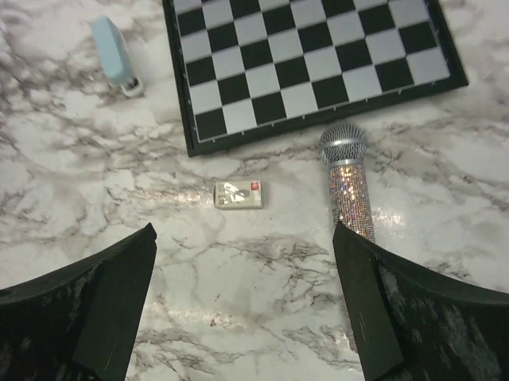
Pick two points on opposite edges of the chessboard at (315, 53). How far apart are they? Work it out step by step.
Real size ≈ 31.8 cm
Edges: (175, 78), (449, 31)
Size in pixels = √((449 − 175)² + (78 − 31)²) = 278 px
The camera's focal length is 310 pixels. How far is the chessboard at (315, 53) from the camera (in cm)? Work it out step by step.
Distance = focal length × real size ÷ size in pixels = 310 × 31.8 ÷ 278 = 35.5 cm
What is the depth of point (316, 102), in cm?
35.1
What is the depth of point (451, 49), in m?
0.33
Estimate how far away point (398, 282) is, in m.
0.08
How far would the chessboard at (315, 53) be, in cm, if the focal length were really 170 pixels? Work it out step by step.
Distance = focal length × real size ÷ size in pixels = 170 × 31.8 ÷ 278 = 19.4 cm
